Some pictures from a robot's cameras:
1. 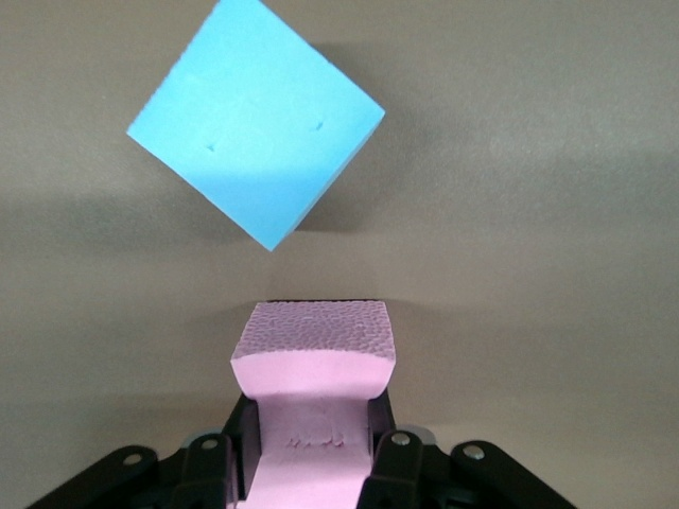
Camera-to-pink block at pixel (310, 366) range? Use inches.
5.5
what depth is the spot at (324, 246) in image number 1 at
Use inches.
7.8
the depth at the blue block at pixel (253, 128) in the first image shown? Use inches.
5.2
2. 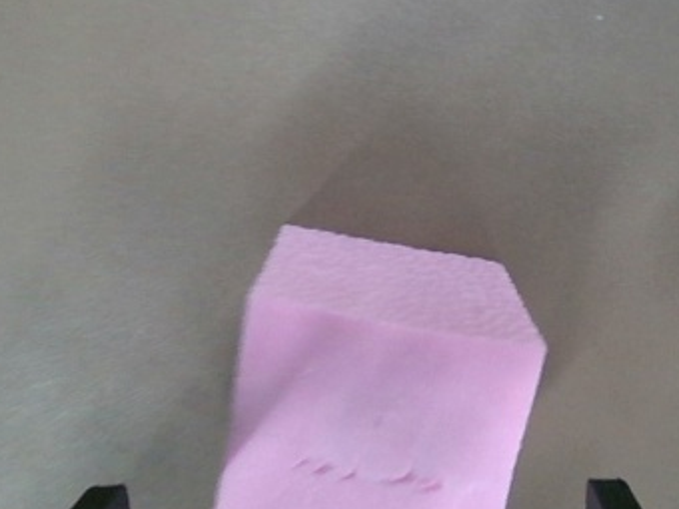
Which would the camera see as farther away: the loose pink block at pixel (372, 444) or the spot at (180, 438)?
spot at (180, 438)
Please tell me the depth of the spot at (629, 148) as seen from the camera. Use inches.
7.8
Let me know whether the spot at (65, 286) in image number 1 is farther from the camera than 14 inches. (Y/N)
N
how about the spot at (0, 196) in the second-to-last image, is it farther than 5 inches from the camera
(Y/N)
Y
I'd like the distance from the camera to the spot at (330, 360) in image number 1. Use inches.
5.5
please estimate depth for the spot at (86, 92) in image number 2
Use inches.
8.0
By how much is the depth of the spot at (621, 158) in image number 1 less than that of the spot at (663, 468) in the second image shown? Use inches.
1.3
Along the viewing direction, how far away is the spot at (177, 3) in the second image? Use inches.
7.7
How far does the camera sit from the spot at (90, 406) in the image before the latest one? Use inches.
8.4
